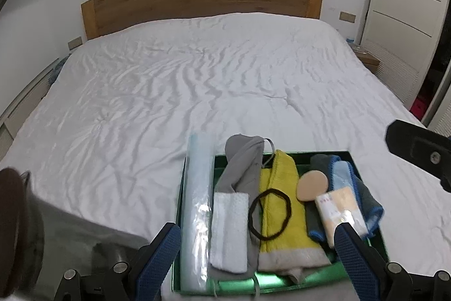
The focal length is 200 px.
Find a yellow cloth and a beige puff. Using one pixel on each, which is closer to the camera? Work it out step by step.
Yellow cloth: at (281, 240), depth ~ 21.8 cm
Beige puff: at (312, 186), depth ~ 26.1 cm
Compare the depths: 21.8 < 26.1
Closer: yellow cloth
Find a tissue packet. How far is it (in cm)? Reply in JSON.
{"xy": [339, 211], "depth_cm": 22.2}
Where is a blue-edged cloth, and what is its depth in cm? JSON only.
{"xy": [345, 174], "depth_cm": 26.3}
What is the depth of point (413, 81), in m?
0.94
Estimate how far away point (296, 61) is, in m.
0.60
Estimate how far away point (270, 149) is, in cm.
32.9
